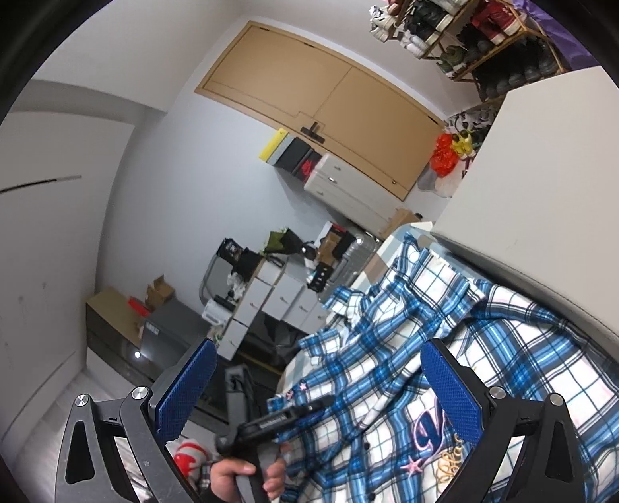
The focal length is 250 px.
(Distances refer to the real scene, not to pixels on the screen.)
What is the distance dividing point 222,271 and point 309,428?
1.873 m

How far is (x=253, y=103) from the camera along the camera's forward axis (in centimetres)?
171.8

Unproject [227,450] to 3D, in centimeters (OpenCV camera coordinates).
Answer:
(-10.4, 23.8, 21.4)

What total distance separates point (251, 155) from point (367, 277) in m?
1.623

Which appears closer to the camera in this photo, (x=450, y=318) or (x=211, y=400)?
(x=450, y=318)

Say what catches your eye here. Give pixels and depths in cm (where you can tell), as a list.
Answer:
- white table (551,159)
- plaid shirt (484,343): 17.9 cm

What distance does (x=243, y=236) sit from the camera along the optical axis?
201.2 centimetres

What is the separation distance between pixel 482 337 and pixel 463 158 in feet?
4.629

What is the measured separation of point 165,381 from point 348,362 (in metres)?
0.328

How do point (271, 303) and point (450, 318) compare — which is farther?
point (271, 303)

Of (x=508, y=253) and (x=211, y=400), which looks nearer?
(x=508, y=253)

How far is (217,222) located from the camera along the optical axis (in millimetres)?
1984

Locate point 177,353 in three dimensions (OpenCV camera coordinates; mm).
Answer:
(-1142, 847, 1758)

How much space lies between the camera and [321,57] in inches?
63.03

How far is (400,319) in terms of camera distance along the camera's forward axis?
1.027 feet

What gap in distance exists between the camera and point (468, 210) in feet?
0.863

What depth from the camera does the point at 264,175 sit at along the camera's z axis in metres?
1.880

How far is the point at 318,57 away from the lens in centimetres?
160.0
